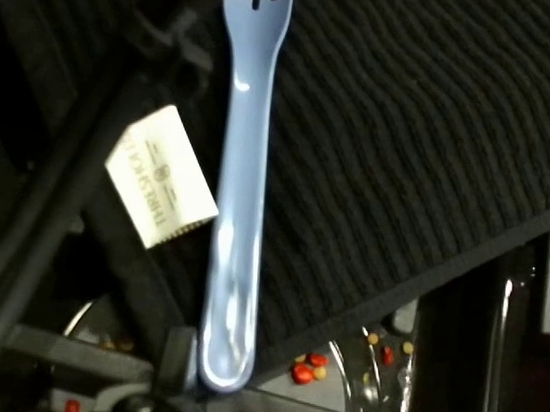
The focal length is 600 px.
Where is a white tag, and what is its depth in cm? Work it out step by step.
Position in the image: (153, 161)
Edges: (119, 193), (196, 160)
Size in the image = √((196 - 119)² + (193 - 160)²) = 84 px
Physical size ≈ 2.8 cm
Distance = focal length × physical size / size in the image = 600 × 2.8 / 84 = 20.0 cm
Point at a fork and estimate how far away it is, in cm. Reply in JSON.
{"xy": [239, 294], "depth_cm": 19.3}
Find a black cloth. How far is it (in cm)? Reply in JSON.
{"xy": [479, 108], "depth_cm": 23.0}
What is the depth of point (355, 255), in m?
0.209
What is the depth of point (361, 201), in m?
0.215
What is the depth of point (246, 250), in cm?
19.7
